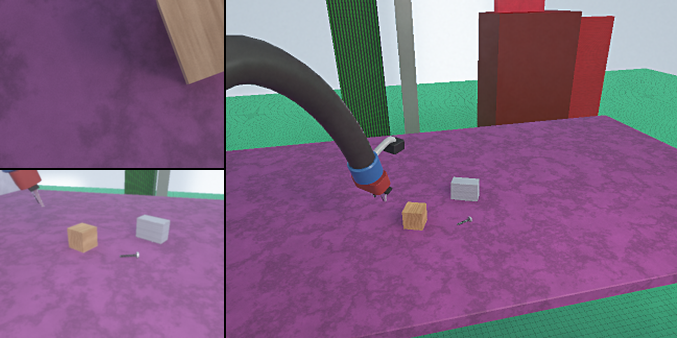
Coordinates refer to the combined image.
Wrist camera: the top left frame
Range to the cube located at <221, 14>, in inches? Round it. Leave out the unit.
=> 6
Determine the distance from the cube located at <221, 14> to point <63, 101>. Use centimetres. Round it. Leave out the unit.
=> 11
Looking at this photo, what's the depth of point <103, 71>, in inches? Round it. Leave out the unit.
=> 8
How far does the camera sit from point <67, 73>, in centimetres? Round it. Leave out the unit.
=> 21
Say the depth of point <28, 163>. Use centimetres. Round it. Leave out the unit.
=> 22
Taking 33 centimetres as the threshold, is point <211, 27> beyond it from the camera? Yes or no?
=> No.
